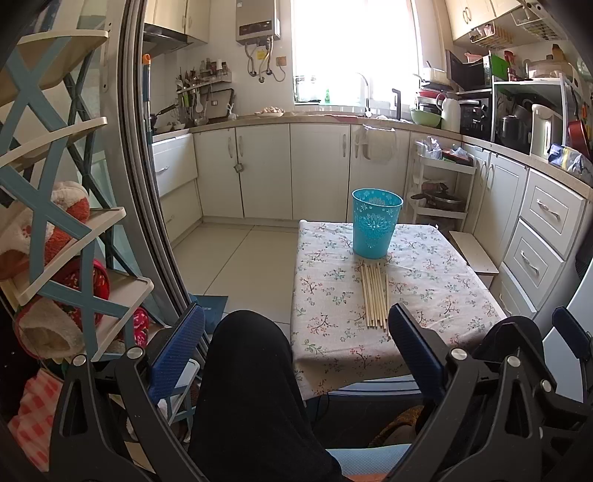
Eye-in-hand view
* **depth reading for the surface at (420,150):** 104.7 centimetres.
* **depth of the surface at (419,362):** 7.2 centimetres.
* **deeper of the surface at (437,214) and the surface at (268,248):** The surface at (268,248).
